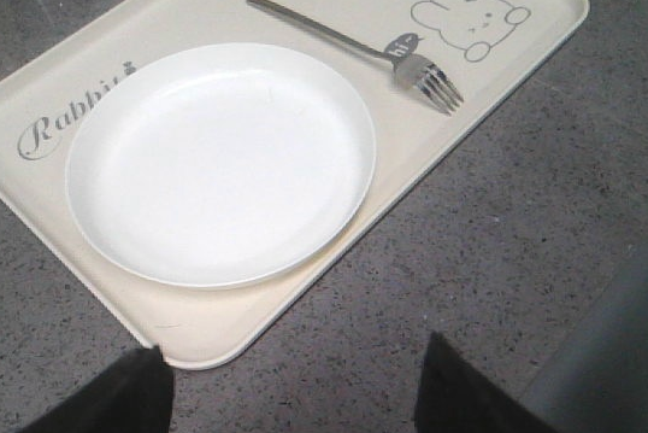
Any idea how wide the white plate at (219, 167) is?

Best guess: 18.2cm.

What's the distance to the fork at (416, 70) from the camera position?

Its depth is about 37.4cm.

